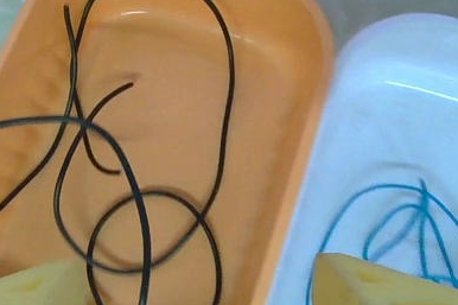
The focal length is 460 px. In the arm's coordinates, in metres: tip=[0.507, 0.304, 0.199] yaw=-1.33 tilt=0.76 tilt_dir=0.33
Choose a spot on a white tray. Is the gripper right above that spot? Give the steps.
White tray: pixel (450, 102)
Spot straight below the gripper: (227, 261)
Gap right in the picture: about 0.135 m
Gap up in the picture: about 0.086 m
Picture right, in the arm's axes = (cos(yaw), sin(yaw)) = (cos(-1.33), sin(-1.33)) = (0.238, -0.971)
Picture up, in the arm's axes = (-sin(yaw), cos(yaw)) = (0.971, 0.238)
Move = gap right * picture right + gap up * picture up = 0.135 * (0.238, -0.971) + 0.086 * (0.971, 0.238) = (0.116, -0.111) m
Goal = tip + move = (0.507, 0.304) + (0.116, -0.111) = (0.623, 0.193) m
Length of the move = sqrt(0.116^2 + (-0.111)^2) = 0.161 m
Lined up (within 0.02 m)? 0.161 >= 0.02, so no
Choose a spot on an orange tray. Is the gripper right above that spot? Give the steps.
Orange tray: pixel (152, 37)
Spot straight below the gripper: (227, 261)
Gap right in the picture: about -0.042 m
Gap up in the picture: about 0.139 m
Picture right, in the arm's axes = (cos(yaw), sin(yaw)) = (cos(-1.33), sin(-1.33)) = (0.238, -0.971)
Picture up, in the arm's axes = (-sin(yaw), cos(yaw)) = (0.971, 0.238)
Move = gap right * picture right + gap up * picture up = -0.042 * (0.238, -0.971) + 0.139 * (0.971, 0.238) = (0.125, 0.074) m
Goal = tip + move = (0.507, 0.304) + (0.125, 0.074) = (0.632, 0.378) m
Length of the move = sqrt(0.125^2 + 0.074^2) = 0.145 m
Lined up (within 0.02 m)? 0.145 >= 0.02, so no
